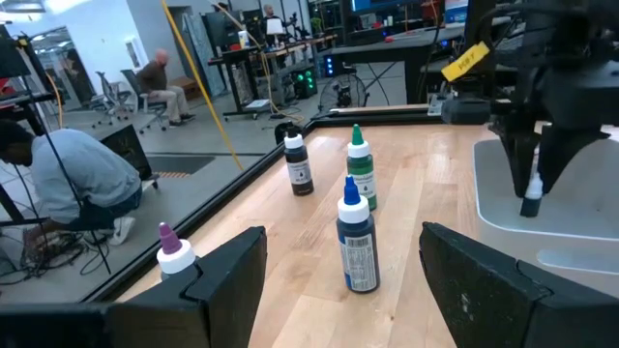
A time-of-flight sensor at the camera times light round trips. Which gives the shorter round trip: the white cap @ <293, 143> or the blue bottle @ <355, 221>?
the blue bottle
Suppose a tracker confused the two and placed the purple-tipped bottle @ <177, 257> at the blue bottle @ <355, 221>'s location. In the image, is its error toward the right or left?
right
If detections are sorted by top-left-origin y in descending order, which comes first, the purple-tipped bottle @ <177, 257> or the white cap @ <293, 143>?
the purple-tipped bottle
In a 180-degree rotated copy of this photo, is the gripper to the left of the purple-tipped bottle @ <177, 257>?
yes
